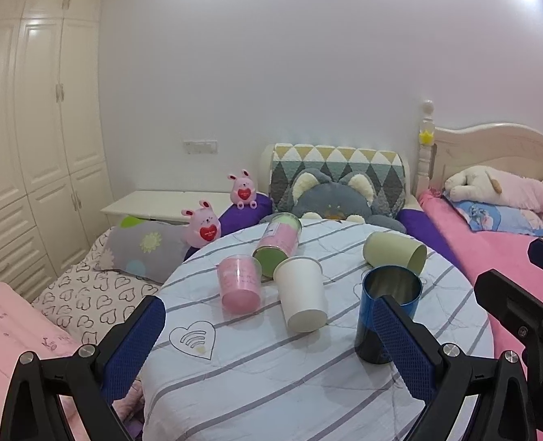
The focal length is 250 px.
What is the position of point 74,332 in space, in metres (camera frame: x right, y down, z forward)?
(-0.810, 0.457, 0.714)

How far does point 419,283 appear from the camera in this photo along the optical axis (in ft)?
0.735

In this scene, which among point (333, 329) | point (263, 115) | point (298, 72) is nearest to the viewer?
point (333, 329)

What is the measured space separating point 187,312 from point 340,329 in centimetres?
22.2

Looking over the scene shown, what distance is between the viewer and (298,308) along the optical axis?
289 mm

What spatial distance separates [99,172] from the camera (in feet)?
5.555

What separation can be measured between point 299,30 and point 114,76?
1397 millimetres

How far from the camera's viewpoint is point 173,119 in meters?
1.458

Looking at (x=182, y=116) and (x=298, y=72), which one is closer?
(x=298, y=72)

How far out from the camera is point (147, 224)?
1214mm

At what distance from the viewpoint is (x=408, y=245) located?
0.366 metres

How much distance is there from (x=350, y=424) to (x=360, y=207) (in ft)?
3.064

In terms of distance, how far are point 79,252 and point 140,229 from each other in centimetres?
92.6

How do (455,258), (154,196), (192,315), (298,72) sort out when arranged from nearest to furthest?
1. (192,315)
2. (455,258)
3. (298,72)
4. (154,196)

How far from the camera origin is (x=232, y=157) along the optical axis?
1.473 meters

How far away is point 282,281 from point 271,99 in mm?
1193

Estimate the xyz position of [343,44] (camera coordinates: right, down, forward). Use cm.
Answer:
(38.0, -91.9, 102.8)

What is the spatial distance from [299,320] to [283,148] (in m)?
1.094

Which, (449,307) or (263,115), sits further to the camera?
(263,115)

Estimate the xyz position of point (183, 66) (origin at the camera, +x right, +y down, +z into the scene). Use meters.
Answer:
(-0.543, -0.969, 1.282)

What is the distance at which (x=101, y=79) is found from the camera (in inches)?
56.25

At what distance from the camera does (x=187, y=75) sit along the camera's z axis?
1306mm
